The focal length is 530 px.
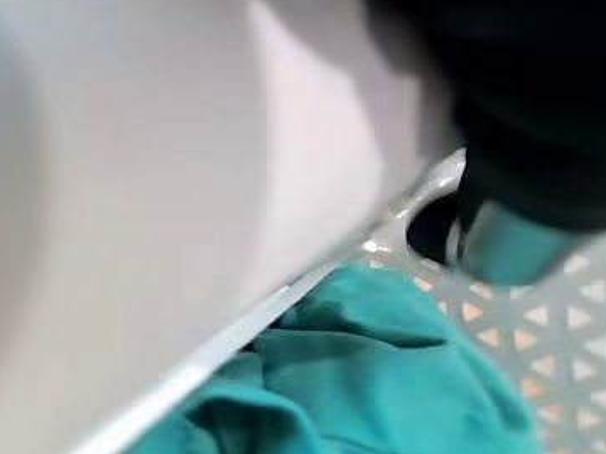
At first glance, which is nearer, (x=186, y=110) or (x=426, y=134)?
(x=186, y=110)

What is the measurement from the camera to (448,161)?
0.272 feet

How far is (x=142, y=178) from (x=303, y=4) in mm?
28

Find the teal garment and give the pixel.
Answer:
[333,449]

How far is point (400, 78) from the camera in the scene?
6.8 cm

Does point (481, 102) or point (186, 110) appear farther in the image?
point (481, 102)

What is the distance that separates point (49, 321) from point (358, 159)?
0.126 ft

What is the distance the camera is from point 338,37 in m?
0.060

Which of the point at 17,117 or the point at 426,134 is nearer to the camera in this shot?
the point at 17,117

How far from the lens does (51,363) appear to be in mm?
42

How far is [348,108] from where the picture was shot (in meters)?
0.062

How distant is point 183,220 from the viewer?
49mm

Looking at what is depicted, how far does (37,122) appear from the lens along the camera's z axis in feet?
0.136

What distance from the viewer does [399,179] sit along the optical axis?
7.2 centimetres

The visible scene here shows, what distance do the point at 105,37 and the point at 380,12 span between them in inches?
1.31

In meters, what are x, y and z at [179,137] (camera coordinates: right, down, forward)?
(-0.012, -0.008, 0.049)

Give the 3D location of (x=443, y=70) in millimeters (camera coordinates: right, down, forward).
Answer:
(19, -21, 70)

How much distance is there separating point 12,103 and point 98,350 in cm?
2.1
